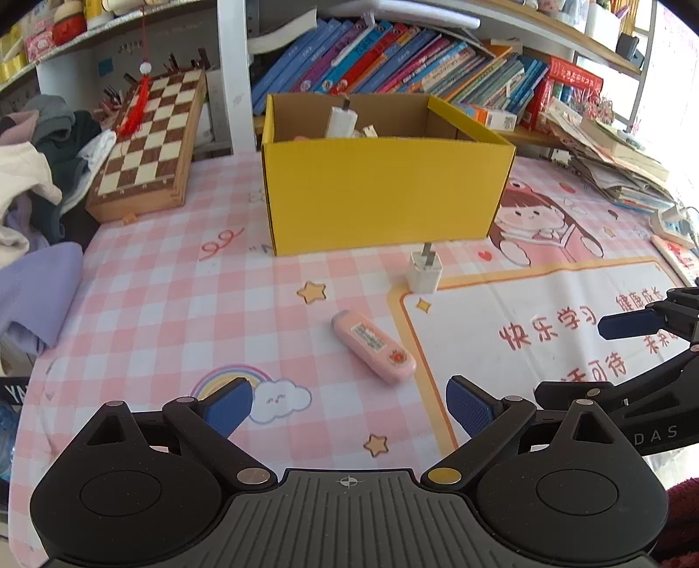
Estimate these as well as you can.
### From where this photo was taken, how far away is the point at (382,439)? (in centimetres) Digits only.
20.1

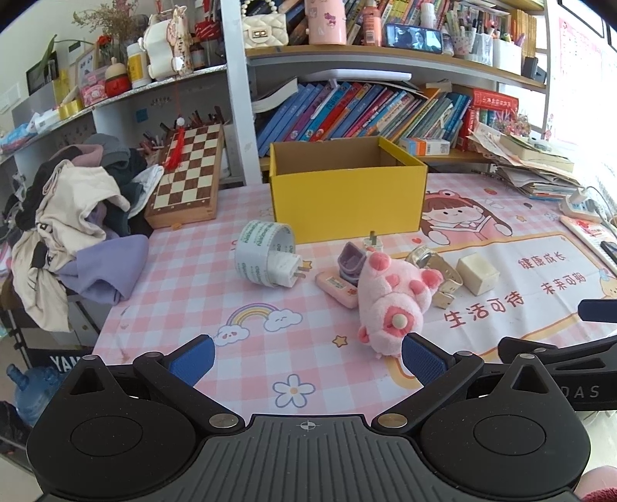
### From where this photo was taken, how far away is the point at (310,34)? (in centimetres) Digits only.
49.3

